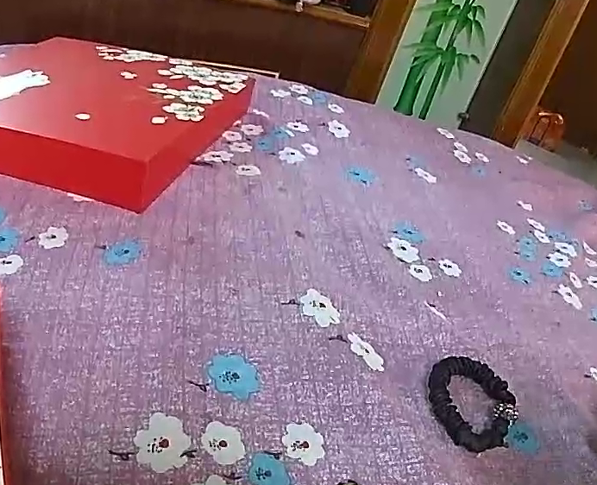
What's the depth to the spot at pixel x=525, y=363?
29.8 cm.
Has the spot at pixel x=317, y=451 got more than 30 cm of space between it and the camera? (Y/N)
N.
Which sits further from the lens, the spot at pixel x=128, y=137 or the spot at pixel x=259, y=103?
The spot at pixel x=259, y=103.
